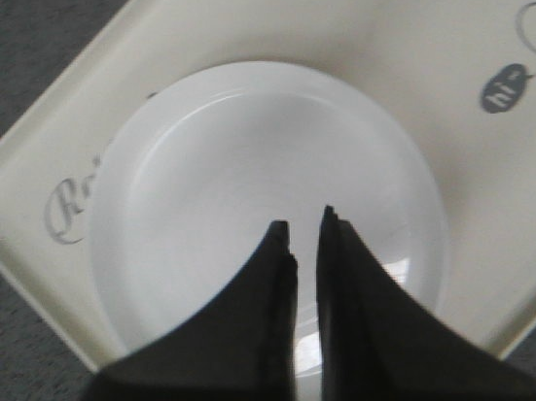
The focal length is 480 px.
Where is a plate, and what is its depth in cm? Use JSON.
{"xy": [242, 157], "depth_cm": 26.1}
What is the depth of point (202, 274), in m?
0.257
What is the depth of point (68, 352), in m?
0.263
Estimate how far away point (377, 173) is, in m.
0.251
